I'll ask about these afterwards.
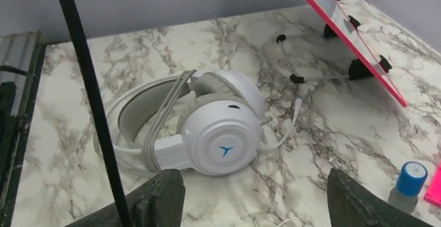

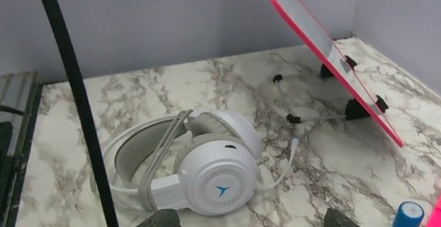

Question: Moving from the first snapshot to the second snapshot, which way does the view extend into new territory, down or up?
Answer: up

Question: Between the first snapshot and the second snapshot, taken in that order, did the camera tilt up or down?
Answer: up

